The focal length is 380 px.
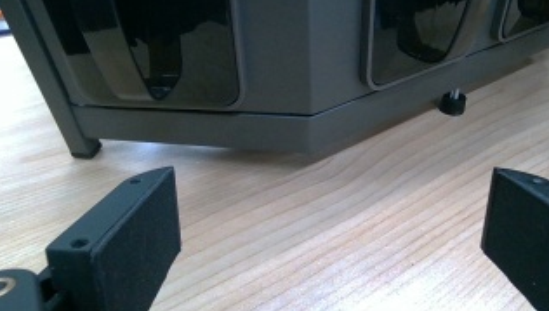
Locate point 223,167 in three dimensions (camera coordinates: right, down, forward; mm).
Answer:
(-30, 7, 224)

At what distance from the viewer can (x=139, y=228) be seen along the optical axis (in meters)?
0.082

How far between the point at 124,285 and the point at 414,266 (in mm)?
126

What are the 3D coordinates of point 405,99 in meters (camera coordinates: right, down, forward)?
(0.080, -0.034, 0.226)

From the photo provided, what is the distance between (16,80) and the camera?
333 mm

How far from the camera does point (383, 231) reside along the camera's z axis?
177mm

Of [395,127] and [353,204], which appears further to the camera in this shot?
[395,127]

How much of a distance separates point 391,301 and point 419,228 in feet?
0.149

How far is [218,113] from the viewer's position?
197 millimetres

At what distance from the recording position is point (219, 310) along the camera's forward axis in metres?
0.148

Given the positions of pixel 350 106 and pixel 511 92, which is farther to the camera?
pixel 511 92

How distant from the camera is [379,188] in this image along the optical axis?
203 millimetres

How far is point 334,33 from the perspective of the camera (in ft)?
0.570

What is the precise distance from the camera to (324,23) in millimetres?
168

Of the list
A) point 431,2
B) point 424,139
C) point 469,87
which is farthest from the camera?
point 469,87

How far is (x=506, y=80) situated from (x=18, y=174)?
0.357 metres

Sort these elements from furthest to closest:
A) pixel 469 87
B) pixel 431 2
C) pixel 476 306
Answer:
pixel 469 87 > pixel 431 2 > pixel 476 306

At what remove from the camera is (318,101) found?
186 millimetres

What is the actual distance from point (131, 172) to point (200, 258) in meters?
0.081

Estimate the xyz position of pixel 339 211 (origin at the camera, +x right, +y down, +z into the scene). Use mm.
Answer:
(33, 28, 190)

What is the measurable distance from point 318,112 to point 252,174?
55 mm

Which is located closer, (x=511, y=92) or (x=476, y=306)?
(x=476, y=306)

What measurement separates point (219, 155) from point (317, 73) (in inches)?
3.40
